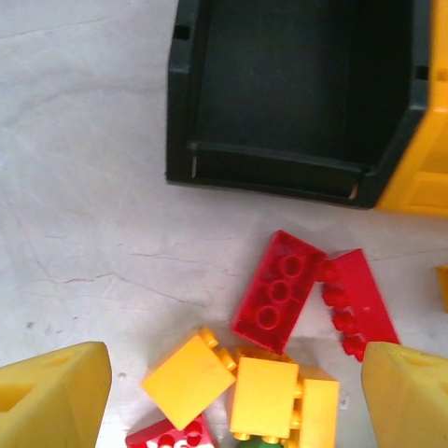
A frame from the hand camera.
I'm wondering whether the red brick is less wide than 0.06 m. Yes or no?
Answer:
Yes.
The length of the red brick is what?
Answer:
0.064 m.
